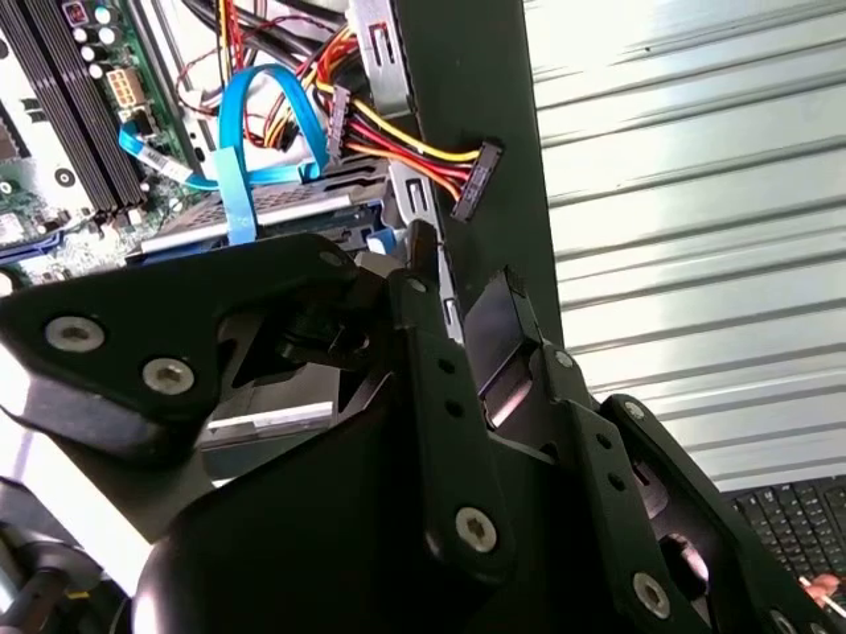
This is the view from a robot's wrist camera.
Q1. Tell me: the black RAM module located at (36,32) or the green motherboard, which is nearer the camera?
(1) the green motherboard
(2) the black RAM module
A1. 2

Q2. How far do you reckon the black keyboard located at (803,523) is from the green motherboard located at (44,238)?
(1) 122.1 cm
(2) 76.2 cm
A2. 2

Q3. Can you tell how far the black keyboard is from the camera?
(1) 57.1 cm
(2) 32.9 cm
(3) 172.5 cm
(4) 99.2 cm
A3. 1

